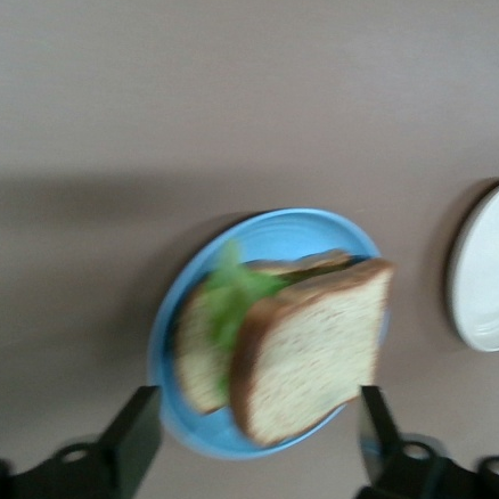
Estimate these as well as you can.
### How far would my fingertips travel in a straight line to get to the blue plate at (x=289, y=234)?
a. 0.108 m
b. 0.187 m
b.

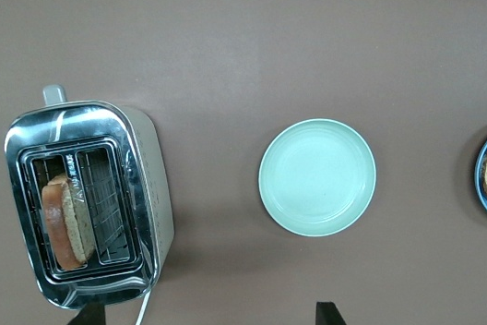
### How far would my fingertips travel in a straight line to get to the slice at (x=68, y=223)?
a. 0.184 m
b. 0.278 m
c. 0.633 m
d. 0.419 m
b.

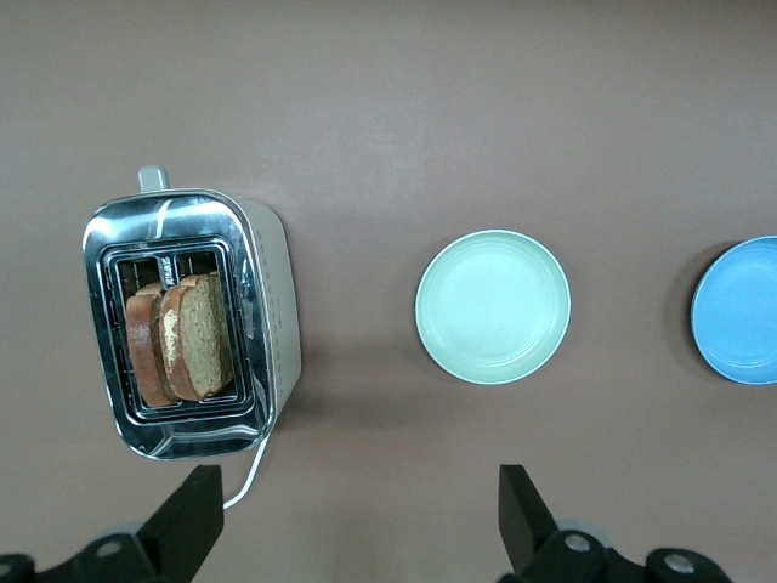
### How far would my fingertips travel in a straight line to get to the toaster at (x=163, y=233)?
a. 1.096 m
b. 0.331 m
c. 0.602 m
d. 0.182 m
b.

